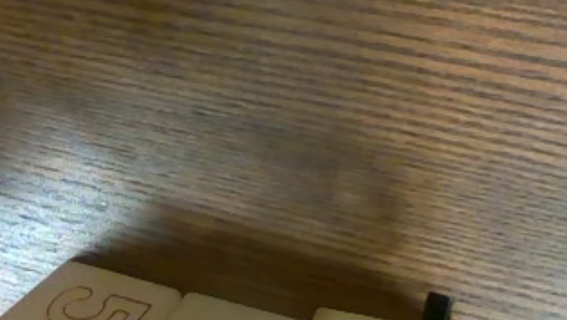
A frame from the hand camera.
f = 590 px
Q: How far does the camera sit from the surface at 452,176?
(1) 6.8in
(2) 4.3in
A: (2)
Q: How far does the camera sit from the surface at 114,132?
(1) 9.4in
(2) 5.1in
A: (2)
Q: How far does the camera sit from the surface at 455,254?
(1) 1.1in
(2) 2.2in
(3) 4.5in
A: (3)
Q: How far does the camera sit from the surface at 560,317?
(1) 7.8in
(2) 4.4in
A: (2)
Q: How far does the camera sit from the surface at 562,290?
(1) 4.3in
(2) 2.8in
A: (1)
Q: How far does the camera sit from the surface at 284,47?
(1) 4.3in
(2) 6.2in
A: (1)
